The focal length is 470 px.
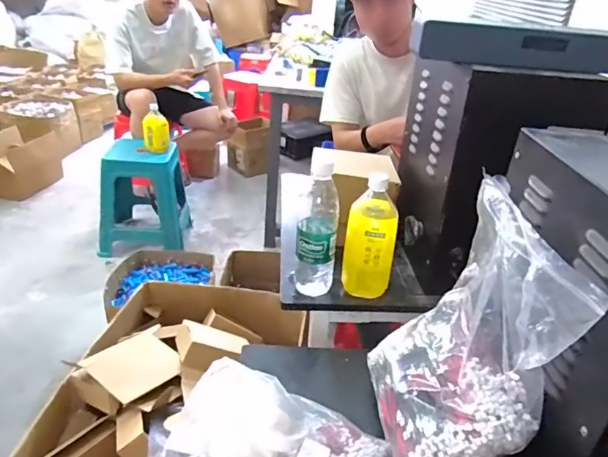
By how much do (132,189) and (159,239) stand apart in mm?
444

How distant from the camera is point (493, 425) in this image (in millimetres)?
480

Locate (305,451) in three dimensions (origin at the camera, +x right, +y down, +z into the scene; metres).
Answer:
(0.002, 0.249, 0.527)

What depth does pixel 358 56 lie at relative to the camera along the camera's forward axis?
140.2cm

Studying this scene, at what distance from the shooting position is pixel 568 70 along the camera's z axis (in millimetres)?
719

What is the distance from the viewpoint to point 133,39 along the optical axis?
7.518 feet

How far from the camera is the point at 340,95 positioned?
143.9 centimetres

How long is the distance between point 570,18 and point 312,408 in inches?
82.74

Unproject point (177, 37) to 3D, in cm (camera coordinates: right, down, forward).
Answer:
(-64.1, -97.1, 241.7)

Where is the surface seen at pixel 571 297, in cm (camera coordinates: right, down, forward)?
(24.3, 6.2, 42.0)

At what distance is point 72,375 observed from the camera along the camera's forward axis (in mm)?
996

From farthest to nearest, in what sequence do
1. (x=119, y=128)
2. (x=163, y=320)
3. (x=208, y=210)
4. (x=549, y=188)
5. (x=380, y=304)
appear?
(x=208, y=210) → (x=119, y=128) → (x=163, y=320) → (x=380, y=304) → (x=549, y=188)

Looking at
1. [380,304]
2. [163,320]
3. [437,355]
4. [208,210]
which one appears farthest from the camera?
[208,210]

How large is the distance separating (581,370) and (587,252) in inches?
4.40

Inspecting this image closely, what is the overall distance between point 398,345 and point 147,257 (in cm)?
138.0

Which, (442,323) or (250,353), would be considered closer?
(442,323)

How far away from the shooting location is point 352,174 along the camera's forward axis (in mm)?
932

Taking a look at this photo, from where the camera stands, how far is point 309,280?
32.40 inches

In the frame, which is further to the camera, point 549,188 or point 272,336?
point 272,336

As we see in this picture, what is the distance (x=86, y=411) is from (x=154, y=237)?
130.4 cm

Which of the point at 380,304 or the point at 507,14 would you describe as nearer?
the point at 380,304

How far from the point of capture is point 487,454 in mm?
480

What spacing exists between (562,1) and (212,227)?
1.976 metres
